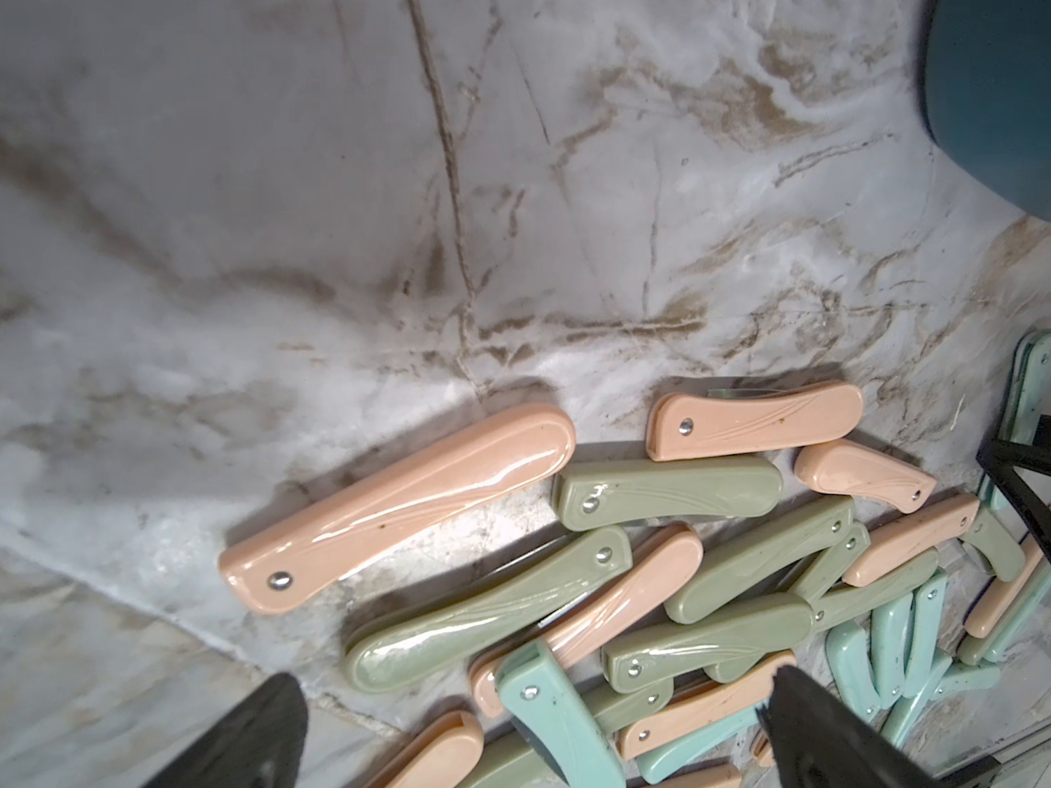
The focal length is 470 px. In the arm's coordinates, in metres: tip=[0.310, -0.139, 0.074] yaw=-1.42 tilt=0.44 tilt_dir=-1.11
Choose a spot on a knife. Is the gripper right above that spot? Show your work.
Knife: at (518, 446)
Going straight down, the gripper lands at: (455, 532)
Gap right in the image ≈ 0.017 m
Gap up in the image ≈ 0.029 m
Image right, in the arm's axes = (cos(yaw), sin(yaw)) = (cos(-1.42), sin(-1.42)) = (0.150, -0.989)
Image up, in the arm's axes = (-sin(yaw), cos(yaw)) = (0.989, 0.150)
Move = gap right × image right + gap up × image up = 0.017 × (0.150, -0.989) + 0.029 × (0.989, 0.150) = (0.031, -0.012) m
Goal = tip + move = (0.310, -0.139) + (0.031, -0.012) = (0.341, -0.151) m
Length of the move = √(0.031² + (-0.012)²) = 0.033 m
Lined up (within 0.02 m)? 0.033 ≥ 0.02, so no
